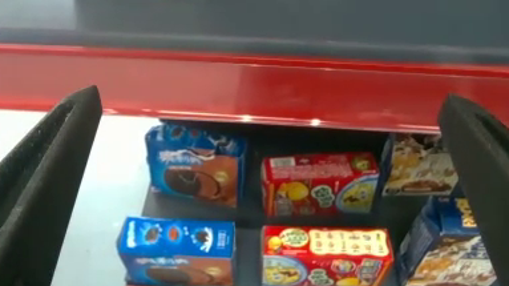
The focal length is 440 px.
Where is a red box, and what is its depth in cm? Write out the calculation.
Position in the image: (316, 257)
Edges: (263, 256), (392, 259)
Apparent size = √((392 − 263)² + (259 − 256)²) = 129 px
Actual size ≈ 14.5 cm
Depth = focal length × actual size / apparent size = 440 × 14.5 / 129 = 49.5 cm
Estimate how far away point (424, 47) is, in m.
0.239
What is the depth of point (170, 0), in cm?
27.1
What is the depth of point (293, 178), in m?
0.562
